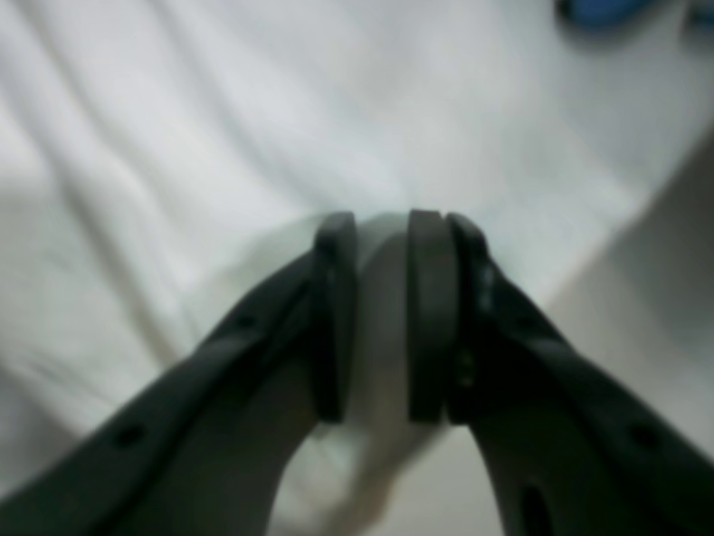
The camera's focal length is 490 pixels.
> Estimate how far the spot at 311,316 lies from the spot at 465,186 in the physical scene. Give it in cm.
7.4
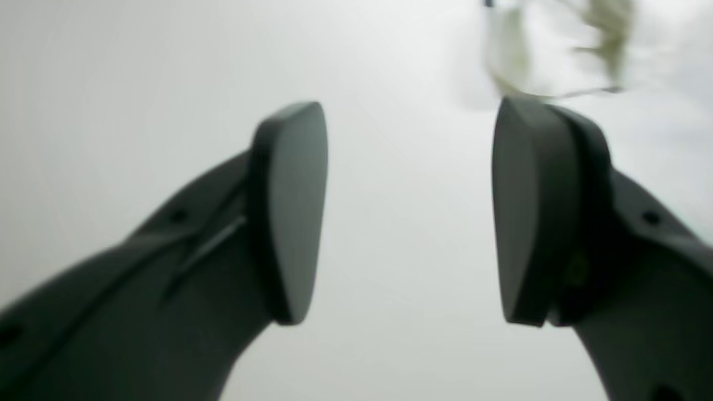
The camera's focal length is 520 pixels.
> Estimate how far the spot at 534,306 lies from the spot at 368,214 in the physical scene. Give it in cm.
16.7
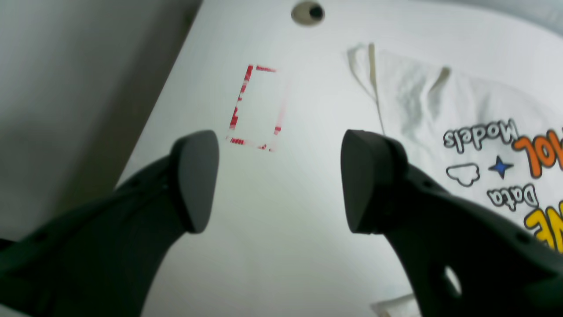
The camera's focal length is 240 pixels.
> Estimate how far the spot at 123,276 lies from the spot at 176,31 in the physical scene. Give it in cm.
73.5
